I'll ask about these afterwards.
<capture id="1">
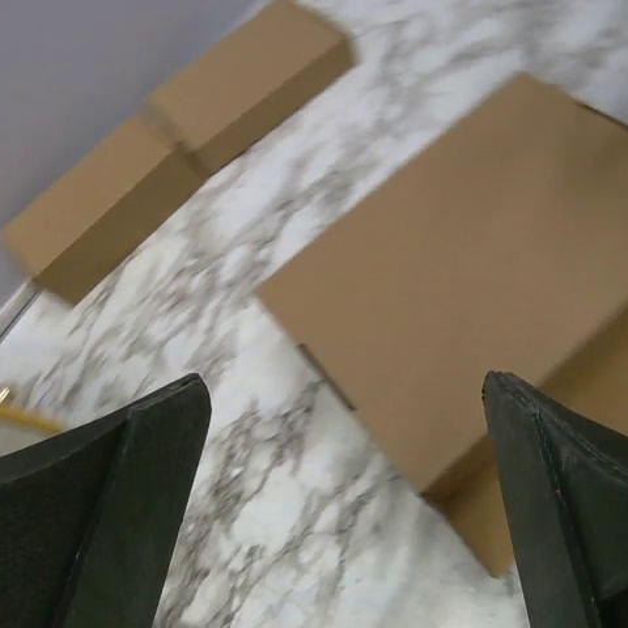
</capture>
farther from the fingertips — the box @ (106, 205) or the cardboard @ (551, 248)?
the box

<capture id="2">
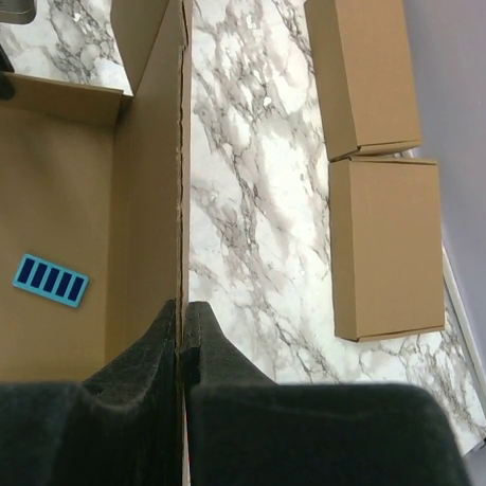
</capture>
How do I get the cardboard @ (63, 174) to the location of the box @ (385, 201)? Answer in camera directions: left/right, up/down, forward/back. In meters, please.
0.329 m right, 0.013 m down and 0.092 m forward

